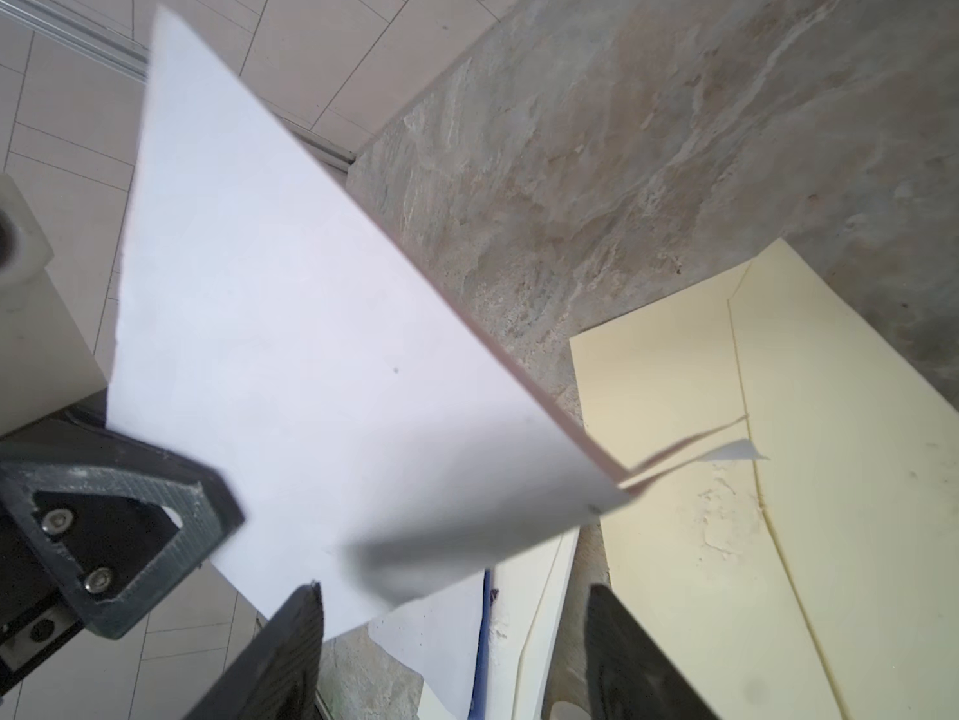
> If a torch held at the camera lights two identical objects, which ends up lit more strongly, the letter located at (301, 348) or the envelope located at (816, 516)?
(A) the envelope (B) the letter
(B)
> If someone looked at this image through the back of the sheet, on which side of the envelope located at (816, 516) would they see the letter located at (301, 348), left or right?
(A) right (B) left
(A)
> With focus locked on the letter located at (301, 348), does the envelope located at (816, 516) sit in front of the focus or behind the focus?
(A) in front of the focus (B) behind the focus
(B)
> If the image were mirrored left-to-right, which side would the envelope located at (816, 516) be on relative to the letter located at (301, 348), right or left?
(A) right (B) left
(B)
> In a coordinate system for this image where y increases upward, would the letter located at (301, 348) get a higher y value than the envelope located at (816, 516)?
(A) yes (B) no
(A)
